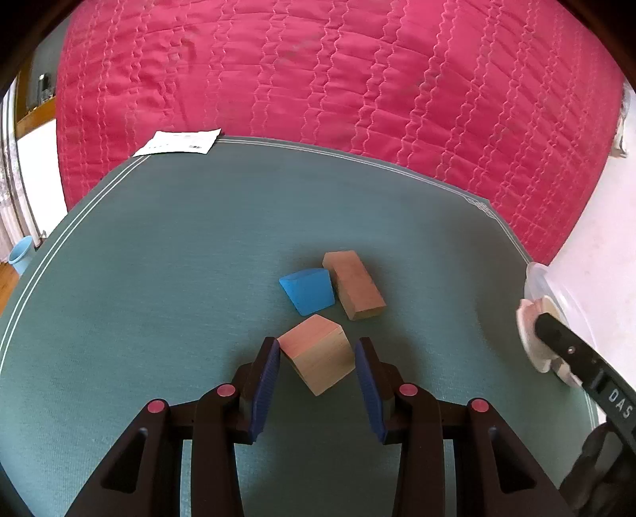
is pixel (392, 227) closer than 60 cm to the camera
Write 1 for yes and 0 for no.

1

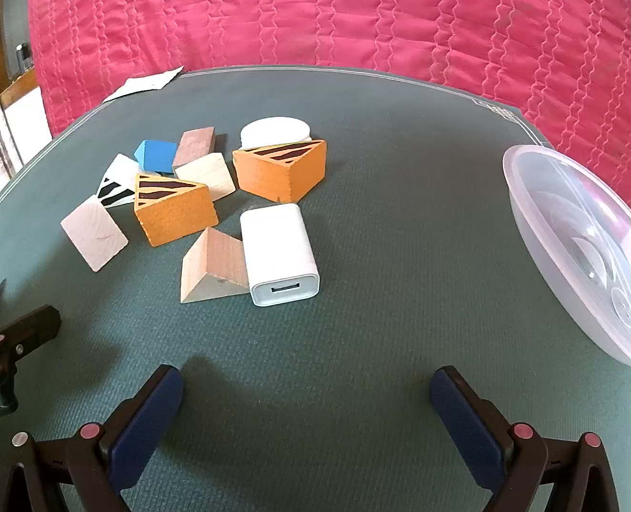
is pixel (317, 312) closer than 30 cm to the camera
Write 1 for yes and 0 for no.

1

